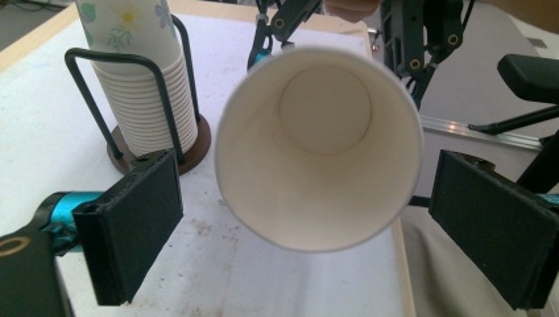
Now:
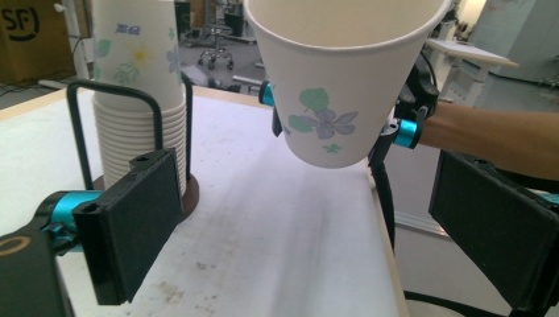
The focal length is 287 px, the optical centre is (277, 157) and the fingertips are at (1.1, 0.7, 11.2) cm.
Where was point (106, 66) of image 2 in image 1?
[96, 32]
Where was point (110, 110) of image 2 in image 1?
[111, 75]
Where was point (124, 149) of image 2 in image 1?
[133, 110]
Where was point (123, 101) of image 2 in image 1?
[122, 66]
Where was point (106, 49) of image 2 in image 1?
[92, 14]
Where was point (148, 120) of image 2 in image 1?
[150, 81]
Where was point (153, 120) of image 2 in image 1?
[155, 81]
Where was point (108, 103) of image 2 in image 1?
[108, 69]
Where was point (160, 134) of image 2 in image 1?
[164, 92]
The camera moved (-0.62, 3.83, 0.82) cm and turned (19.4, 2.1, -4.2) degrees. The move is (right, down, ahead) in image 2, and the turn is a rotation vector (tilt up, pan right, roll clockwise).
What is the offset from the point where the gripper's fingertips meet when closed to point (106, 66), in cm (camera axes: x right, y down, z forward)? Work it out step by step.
Same point in image 1: (96, 32)
Lens distortion: small
Without the rotation = (96, 32) rotated by (-19.4, -2.1, 4.2) degrees = (104, 123)
Parallax in y = 123 - 66 = 57 px
Pixels from centre = 123 - 157 = -34 px
Depth = (focal length · move down - pixels from centre · move ahead) / parallax = (287 · 3.83 - (-34) · 0.82) / 57 = (1099.21 - (-27.88)) / 57 = 1127.09 / 57 = 19.8 cm
Right of the camera ≈ -12.0 cm
Down from the camera ≈ -6.3 cm
From the fingertips = (right, down, depth) - fingertips = (-12.0, -6.3, 19.8) - (1.1, 0.7, 11.2) = (-13.1, -7.0, 8.6) cm
Is that point where the fingertips would close? no
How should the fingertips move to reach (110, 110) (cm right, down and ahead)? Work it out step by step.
Same point in image 1: (111, 75)
Lens distortion: small
Without the rotation = (111, 75) rotated by (-19.4, -2.1, 4.2) degrees = (107, 162)
Parallax in y = 162 - 110 = 52 px
Pixels from centre = 162 - 157 = 5 px
Depth = (focal length · move down - pixels from centre · move ahead) / parallax = (287 · 3.83 - 5 · 0.82) / 52 = (1099.21 - 4.1) / 52 = 1095.11 / 52 = 21.1 cm
Right of the camera ≈ -12.4 cm
Down from the camera ≈ -3.5 cm
From the fingertips = (right, down, depth) - fingertips = (-12.4, -3.5, 21.1) - (1.1, 0.7, 11.2) = (-13.5, -4.2, 9.9) cm
Is that point where the fingertips would close? no
